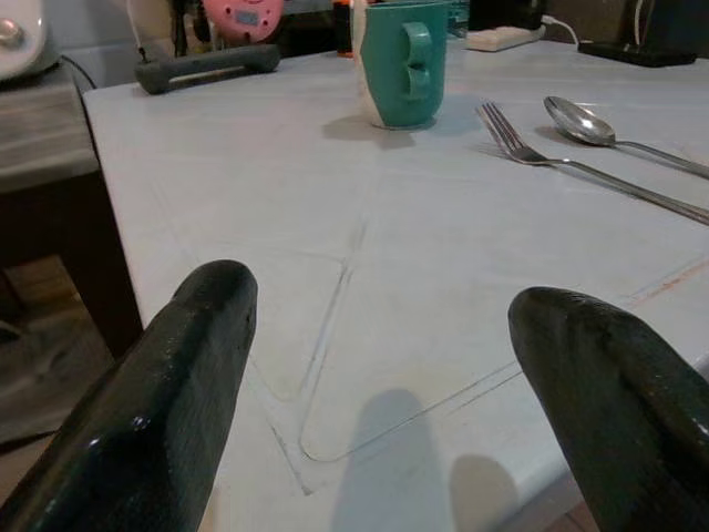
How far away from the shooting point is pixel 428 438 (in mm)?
138

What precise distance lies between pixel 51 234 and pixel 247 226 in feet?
0.910

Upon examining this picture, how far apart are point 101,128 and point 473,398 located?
49.1cm

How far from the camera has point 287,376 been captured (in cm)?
16.1

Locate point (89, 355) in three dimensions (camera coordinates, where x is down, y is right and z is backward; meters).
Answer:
(0.174, -0.519, -0.856)

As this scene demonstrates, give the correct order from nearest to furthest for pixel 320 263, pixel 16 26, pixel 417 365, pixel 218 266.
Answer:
1. pixel 218 266
2. pixel 417 365
3. pixel 320 263
4. pixel 16 26

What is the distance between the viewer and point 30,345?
87.0 centimetres

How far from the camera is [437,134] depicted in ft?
1.227

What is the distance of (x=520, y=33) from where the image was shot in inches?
29.32

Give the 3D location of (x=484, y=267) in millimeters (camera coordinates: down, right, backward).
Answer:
(1, 59, -212)

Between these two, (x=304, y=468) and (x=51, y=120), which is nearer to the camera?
(x=304, y=468)

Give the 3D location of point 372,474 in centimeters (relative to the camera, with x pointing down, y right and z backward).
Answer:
(6.0, 0.4, -12.8)

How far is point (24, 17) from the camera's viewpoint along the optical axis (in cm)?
64.1

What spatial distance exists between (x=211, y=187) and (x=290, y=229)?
0.095 meters

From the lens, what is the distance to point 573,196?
0.267 metres

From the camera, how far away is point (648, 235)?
22.8cm

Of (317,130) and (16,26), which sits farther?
(16,26)

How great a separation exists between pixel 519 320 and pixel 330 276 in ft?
0.399

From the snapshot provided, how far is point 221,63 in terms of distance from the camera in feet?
2.054

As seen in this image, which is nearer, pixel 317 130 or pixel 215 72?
pixel 317 130

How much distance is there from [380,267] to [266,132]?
0.249 metres

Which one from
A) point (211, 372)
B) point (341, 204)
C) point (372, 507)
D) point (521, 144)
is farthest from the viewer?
point (521, 144)

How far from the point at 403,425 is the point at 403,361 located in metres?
0.027
